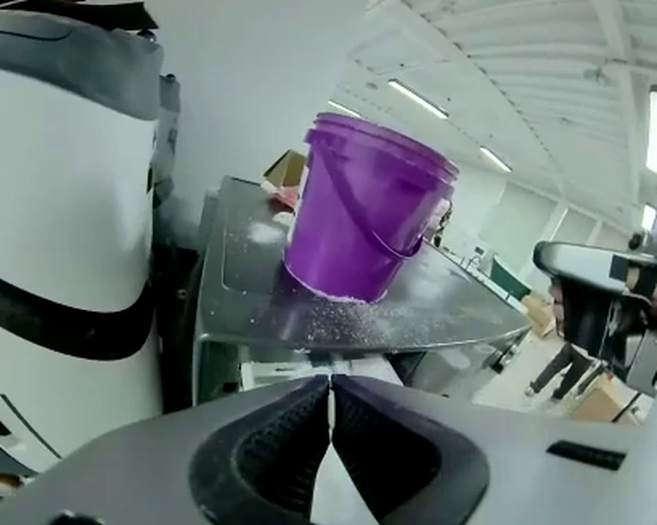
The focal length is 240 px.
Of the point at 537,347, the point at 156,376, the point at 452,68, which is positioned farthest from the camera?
the point at 537,347

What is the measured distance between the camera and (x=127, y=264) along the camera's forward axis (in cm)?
30.3

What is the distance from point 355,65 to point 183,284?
407.3 centimetres

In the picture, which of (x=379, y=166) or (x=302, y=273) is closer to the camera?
(x=379, y=166)

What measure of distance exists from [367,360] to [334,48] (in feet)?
5.469

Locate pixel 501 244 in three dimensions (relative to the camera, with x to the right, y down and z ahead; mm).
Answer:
(4022, -395, 4946)

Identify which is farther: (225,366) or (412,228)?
(412,228)

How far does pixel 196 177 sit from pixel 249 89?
23.09 inches

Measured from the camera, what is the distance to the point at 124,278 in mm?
300

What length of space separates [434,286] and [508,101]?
11.817 feet

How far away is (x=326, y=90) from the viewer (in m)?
1.311

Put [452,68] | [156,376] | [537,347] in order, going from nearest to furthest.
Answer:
[156,376] < [452,68] < [537,347]

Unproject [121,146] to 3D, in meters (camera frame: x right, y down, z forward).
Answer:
(-0.252, -0.141, 0.224)

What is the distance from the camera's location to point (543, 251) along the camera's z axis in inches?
6.53

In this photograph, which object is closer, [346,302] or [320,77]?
[346,302]

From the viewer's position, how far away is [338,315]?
0.224 meters

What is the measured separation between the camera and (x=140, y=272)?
358 millimetres

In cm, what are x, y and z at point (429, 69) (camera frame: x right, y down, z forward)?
(134.8, -254.1, 256.0)

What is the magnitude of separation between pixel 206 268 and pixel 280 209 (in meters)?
0.272

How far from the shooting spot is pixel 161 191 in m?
0.890

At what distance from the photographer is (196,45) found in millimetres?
883

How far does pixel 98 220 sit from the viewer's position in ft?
0.741

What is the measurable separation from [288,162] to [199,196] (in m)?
0.713
